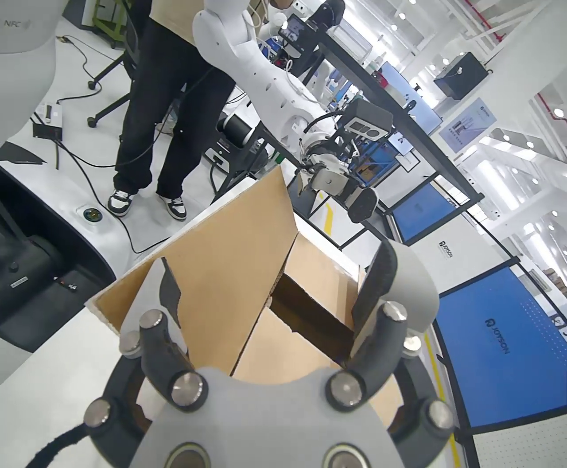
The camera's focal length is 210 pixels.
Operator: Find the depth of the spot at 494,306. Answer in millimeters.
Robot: That's 2013 mm.
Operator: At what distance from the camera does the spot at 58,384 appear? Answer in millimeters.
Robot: 216 mm from the camera.
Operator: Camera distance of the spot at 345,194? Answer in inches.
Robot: Around 14.1 in.
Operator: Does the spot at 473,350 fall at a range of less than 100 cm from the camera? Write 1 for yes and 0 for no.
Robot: 0
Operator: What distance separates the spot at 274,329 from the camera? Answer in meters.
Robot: I'd estimate 0.226 m.
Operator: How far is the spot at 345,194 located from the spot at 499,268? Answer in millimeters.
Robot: The distance is about 3077 mm.
